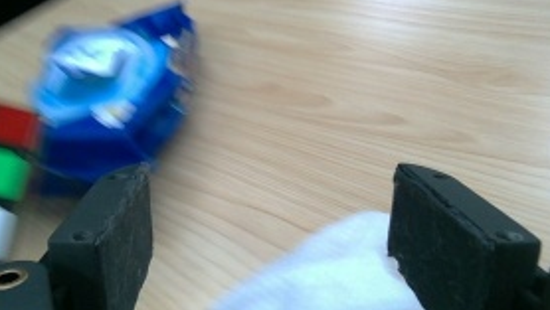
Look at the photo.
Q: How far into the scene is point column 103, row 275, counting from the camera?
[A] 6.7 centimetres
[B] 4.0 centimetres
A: A
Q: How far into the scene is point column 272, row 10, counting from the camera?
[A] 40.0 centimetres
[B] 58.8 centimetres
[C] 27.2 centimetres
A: A
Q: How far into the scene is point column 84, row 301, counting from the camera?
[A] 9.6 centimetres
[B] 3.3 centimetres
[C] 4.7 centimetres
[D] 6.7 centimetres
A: D
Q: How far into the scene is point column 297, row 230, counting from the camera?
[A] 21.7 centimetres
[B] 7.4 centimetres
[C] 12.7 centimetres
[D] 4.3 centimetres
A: A
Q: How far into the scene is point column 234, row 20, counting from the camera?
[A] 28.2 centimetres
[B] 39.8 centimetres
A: B
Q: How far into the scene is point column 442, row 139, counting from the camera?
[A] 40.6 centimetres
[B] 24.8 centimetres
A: B
